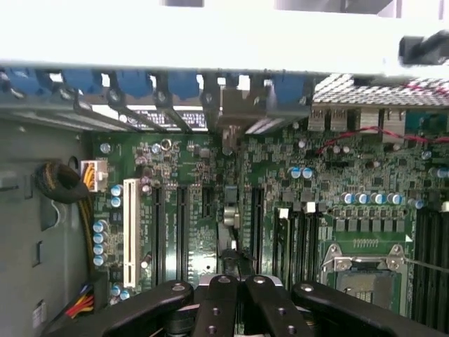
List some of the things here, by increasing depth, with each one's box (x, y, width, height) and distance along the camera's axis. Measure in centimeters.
1. blue plastic clip: [5, 67, 48, 29], 10.6 cm
2. blue plastic clip: [62, 70, 40, 24], 10.7 cm
3. blue plastic clip: [116, 70, 37, 28], 10.7 cm
4. blue plastic clip: [168, 72, 32, 28], 10.9 cm
5. blue plastic clip: [272, 74, 34, 31], 11.0 cm
6. white expansion slot: [123, 178, 18, 110], 21.9 cm
7. blue capacitor: [289, 166, 12, 13], 22.3 cm
8. blue capacitor: [302, 167, 11, 12], 22.3 cm
9. blue capacitor: [110, 284, 11, 13], 22.5 cm
10. black memory slot: [202, 187, 12, 31], 22.5 cm
11. blue capacitor: [355, 193, 13, 11], 22.6 cm
12. black memory slot: [176, 186, 14, 94], 22.9 cm
13. black memory slot: [250, 187, 14, 87], 22.9 cm
14. black memory slot: [307, 214, 12, 66], 22.9 cm
15. black memory slot: [152, 187, 14, 98], 22.9 cm
16. black memory slot: [296, 212, 11, 70], 23.1 cm
17. green motherboard: [93, 124, 356, 192], 23.4 cm
18. black memory slot: [426, 212, 15, 117], 23.7 cm
19. black memory slot: [412, 209, 17, 115], 23.9 cm

